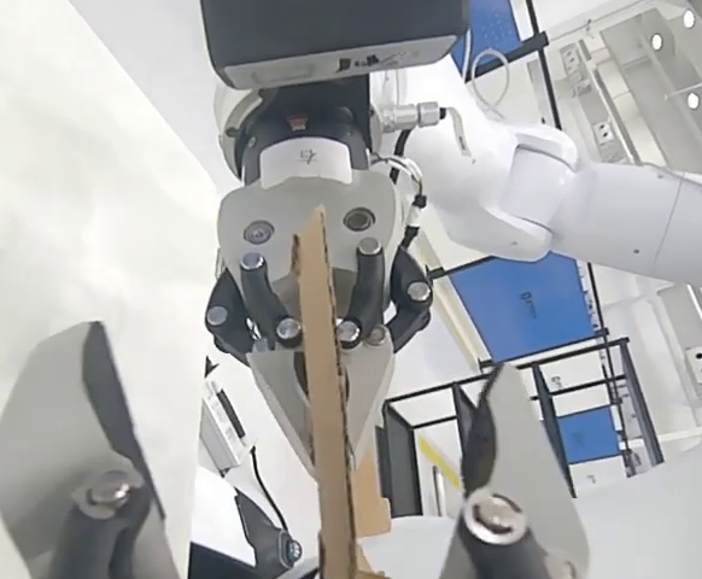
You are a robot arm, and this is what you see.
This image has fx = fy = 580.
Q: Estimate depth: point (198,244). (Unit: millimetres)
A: Approximately 613mm.
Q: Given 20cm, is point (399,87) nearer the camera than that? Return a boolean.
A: False
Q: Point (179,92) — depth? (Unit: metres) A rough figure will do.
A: I'd say 1.96m.
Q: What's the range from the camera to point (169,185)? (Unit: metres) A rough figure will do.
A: Estimated at 0.60m.
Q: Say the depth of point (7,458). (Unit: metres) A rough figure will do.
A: The camera is 0.09m from point (7,458).
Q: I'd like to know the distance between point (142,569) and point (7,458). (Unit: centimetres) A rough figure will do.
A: About 3cm, straight-line.
